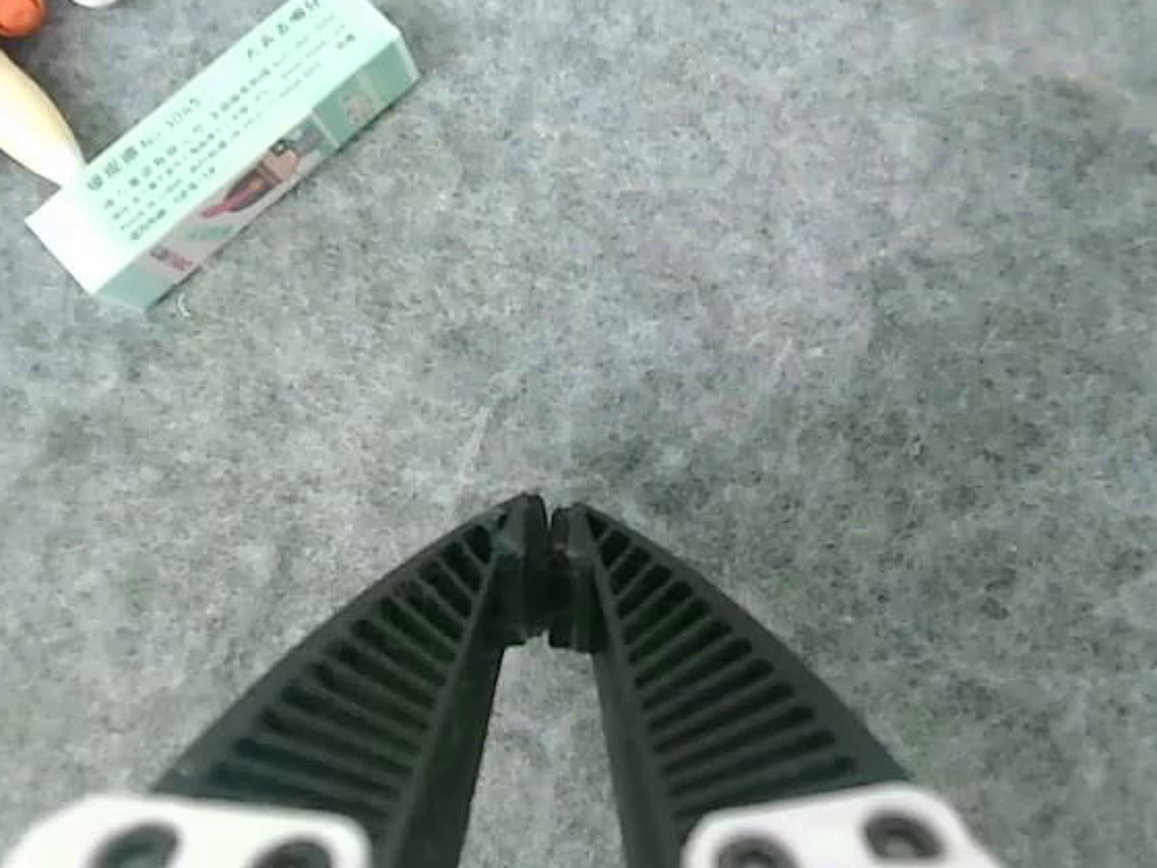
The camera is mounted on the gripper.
The actual length of the pale green eraser box @ x=224, y=133 is close to 6 cm.
